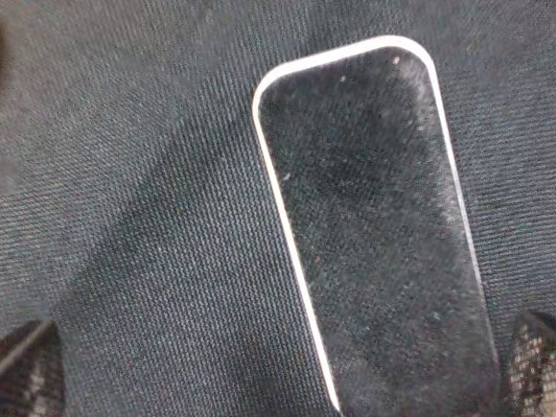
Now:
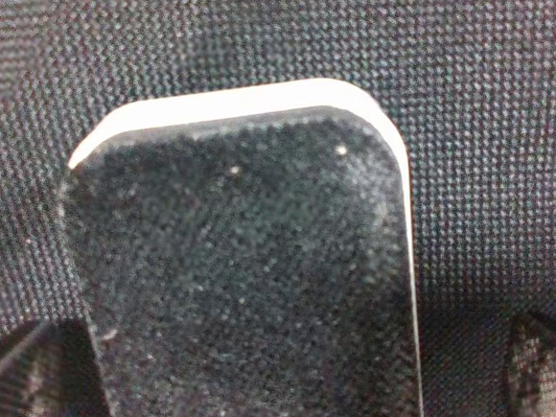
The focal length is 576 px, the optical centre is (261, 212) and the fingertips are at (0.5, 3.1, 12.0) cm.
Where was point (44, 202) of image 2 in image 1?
[231, 134]
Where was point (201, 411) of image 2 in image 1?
[338, 217]
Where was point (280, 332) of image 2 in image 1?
[376, 166]
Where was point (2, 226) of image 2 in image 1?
[208, 151]
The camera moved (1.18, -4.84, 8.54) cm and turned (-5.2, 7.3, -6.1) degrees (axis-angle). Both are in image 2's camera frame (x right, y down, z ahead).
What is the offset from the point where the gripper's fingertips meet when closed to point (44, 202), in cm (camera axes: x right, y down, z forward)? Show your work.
Same point in image 1: (231, 134)
Lens distortion: small
Corrected for the turn = (231, 134) rotated by (5.2, -7.3, 6.1) degrees = (167, 72)
Parallax in y = 72 - 202 = -130 px
Pixels from centre = 72 - 212 = -140 px
Depth = (focal length * move down - pixels from centre * move ahead) / parallax = (576 * (-4.84) - (-140) * 8.54) / (-130) = (-2787.84 - (-1195.6)) / (-130) = -1592.24 / (-130) = 12.2 cm
Right of the camera = (x - centre x) * depth / focal length = (44 - 261) * 12.2 / 576 = -4.6 cm
Down from the camera = (y - centre y) * depth / focal length = (202 - 212) * 12.2 / 576 = -0.2 cm
Offset = (right, down, depth) - fingertips = (-4.6, -0.2, 12.2) - (0.5, 3.1, 12.0) = (-5.1, -3.3, 0.2) cm
Between the fingers? no
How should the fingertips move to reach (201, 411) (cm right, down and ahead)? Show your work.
Same point in image 1: (338, 217)
Lens distortion: small
Corrected for the turn = (338, 217) rotated by (5.2, -7.3, 6.1) degrees = (266, 169)
Parallax in y = 169 - 411 = -242 px
Pixels from centre = 169 - 212 = -43 px
Depth = (focal length * move down - pixels from centre * move ahead) / parallax = (576 * (-4.84) - (-43) * 8.54) / (-242) = (-2787.84 - (-367.22)) / (-242) = -2420.62 / (-242) = 10.0 cm
Right of the camera = (x - centre x) * depth / focal length = (201 - 261) * 10.0 / 576 = -1.0 cm
Down from the camera = (y - centre y) * depth / focal length = (411 - 212) * 10.0 / 576 = 3.5 cm
Offset = (right, down, depth) - fingertips = (-1.0, 3.5, 10.0) - (0.5, 3.1, 12.0) = (-1.5, 0.4, -2.0) cm
Between the fingers? yes
